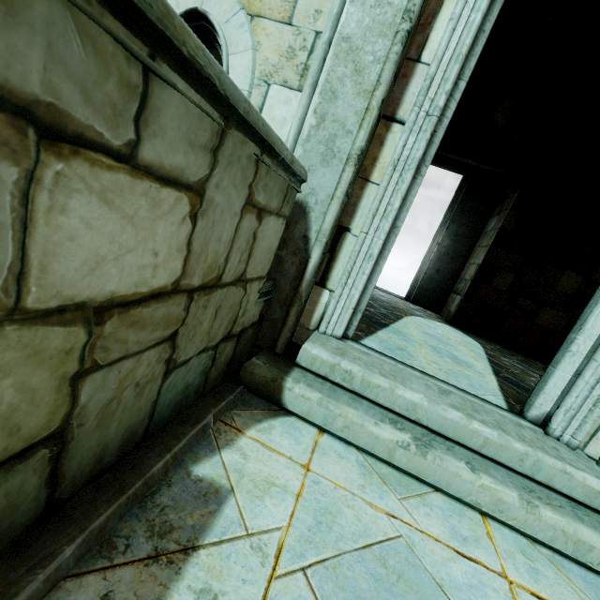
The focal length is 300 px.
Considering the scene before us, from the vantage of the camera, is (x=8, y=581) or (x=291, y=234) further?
(x=291, y=234)

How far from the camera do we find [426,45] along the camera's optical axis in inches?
88.3

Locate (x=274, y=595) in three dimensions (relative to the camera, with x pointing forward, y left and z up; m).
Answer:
(1.08, 0.09, -1.07)

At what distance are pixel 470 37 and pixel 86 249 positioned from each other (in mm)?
2832

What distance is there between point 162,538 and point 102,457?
38 centimetres

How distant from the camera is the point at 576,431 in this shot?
90.0 inches

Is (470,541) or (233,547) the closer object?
(233,547)

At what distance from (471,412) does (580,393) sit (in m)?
0.89

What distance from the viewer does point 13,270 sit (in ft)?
1.95

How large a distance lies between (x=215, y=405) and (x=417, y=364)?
2.26m

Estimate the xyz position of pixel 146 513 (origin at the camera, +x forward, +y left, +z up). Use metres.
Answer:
(1.18, 0.60, -0.84)

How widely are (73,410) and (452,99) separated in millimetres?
3013

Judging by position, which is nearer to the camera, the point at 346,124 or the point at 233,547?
the point at 233,547

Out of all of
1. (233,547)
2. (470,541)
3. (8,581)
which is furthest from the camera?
(470,541)

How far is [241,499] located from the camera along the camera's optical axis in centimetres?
139

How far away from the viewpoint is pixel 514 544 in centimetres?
176

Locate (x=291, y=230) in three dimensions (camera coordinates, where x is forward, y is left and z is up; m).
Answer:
(2.32, 0.07, 0.54)

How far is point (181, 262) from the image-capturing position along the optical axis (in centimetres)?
110

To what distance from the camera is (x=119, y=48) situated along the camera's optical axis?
0.61m

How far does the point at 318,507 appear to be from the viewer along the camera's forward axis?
150 cm

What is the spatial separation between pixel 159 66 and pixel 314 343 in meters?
1.94

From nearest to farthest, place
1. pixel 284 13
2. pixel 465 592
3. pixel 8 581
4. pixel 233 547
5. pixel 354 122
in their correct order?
pixel 8 581 → pixel 233 547 → pixel 465 592 → pixel 354 122 → pixel 284 13

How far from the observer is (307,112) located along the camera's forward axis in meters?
2.16
